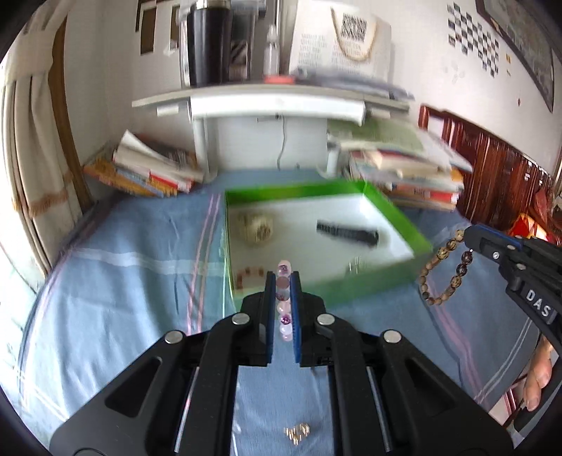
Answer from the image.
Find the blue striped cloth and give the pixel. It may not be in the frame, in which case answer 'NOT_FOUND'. column 123, row 298
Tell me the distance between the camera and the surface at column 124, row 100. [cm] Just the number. 41.6
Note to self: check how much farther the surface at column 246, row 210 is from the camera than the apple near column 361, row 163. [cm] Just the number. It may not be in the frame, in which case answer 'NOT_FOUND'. NOT_FOUND
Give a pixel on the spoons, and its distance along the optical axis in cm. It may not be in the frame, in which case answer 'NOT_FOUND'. NOT_FOUND
